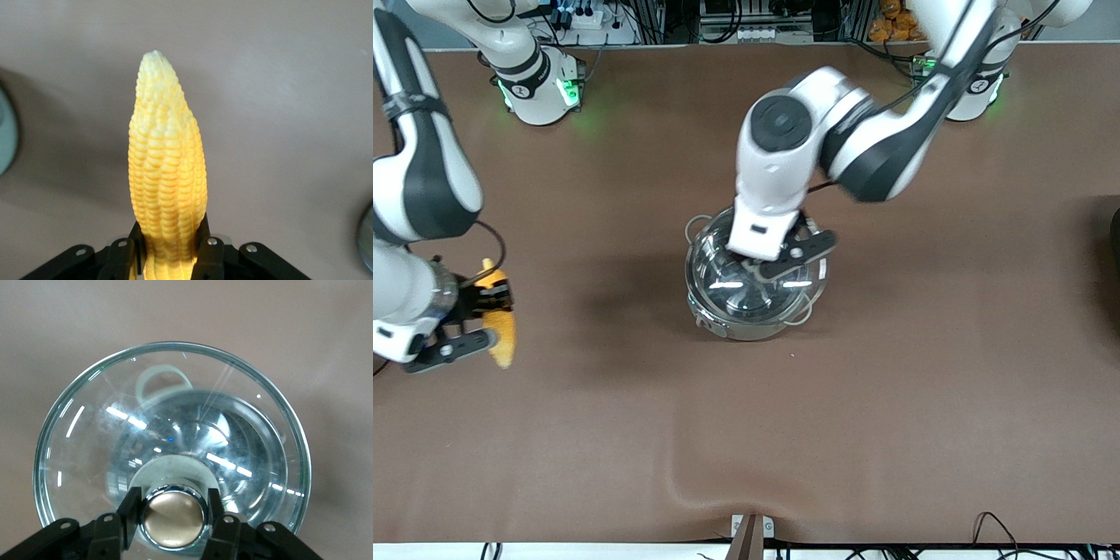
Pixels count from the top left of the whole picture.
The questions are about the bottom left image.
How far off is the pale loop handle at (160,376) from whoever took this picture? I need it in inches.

Approx. 8.5 inches

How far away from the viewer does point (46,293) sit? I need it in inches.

Approx. 14.5 inches

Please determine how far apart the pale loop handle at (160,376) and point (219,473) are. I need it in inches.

Approx. 4.2 inches

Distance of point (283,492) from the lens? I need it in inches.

Approx. 7.8 inches

